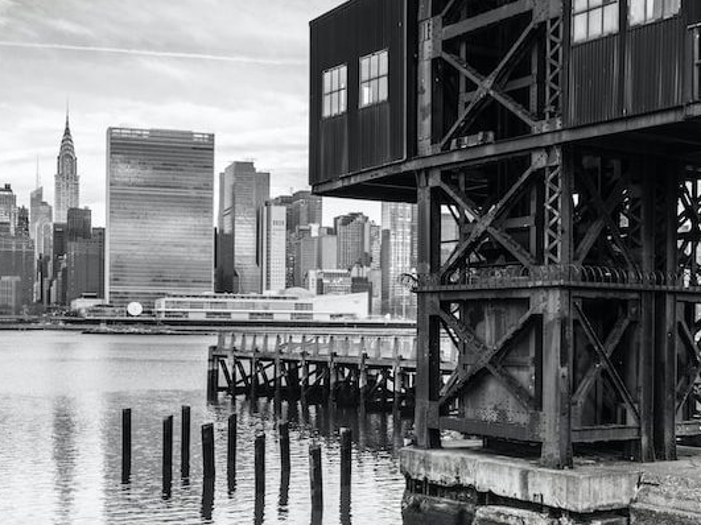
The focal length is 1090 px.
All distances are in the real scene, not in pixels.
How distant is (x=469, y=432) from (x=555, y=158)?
5.05 m

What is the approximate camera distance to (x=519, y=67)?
20.4m

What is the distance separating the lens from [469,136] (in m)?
20.1

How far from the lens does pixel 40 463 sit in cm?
3588

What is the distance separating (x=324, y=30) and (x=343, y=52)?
924 millimetres

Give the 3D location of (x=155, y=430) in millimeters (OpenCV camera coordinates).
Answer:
(-8712, 7500, 47893)

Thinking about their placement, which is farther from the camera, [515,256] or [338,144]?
[338,144]

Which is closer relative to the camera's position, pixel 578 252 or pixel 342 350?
pixel 578 252

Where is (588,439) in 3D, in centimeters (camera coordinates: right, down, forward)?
(387, 290, 1774)

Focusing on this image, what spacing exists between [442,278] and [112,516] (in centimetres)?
1130

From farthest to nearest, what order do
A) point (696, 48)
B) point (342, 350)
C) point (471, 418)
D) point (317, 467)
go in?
point (342, 350) > point (317, 467) > point (471, 418) > point (696, 48)

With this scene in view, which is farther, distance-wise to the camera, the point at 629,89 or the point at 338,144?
the point at 338,144

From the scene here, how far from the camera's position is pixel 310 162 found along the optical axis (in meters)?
23.5

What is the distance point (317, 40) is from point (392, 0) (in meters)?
2.74

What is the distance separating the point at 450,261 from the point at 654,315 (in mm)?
3641

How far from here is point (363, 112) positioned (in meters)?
22.0

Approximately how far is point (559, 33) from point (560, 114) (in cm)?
144

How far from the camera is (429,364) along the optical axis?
20.5 meters

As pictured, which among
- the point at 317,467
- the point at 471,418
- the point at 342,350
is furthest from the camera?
the point at 342,350

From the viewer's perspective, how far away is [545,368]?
17.4 metres

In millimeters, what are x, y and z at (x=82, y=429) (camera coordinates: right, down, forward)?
(-11896, 7404, 47569)

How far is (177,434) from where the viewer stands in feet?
150

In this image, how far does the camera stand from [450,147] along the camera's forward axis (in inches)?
790
